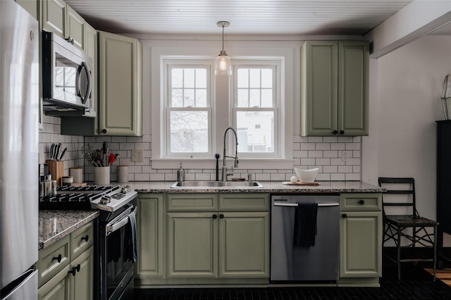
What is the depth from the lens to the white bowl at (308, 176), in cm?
352.5
